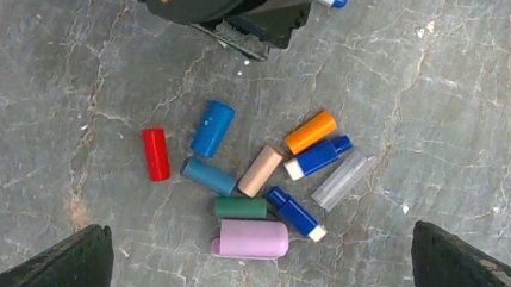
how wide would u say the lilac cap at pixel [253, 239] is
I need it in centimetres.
2.2 cm.
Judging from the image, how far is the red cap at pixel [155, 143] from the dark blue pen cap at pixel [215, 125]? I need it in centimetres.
3.6 cm.
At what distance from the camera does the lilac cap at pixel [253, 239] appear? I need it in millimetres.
296 mm.
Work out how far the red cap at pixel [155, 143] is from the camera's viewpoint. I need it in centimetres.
29.5 cm.
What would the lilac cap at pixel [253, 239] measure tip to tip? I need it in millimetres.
41 mm.
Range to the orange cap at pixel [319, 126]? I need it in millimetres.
300 mm.
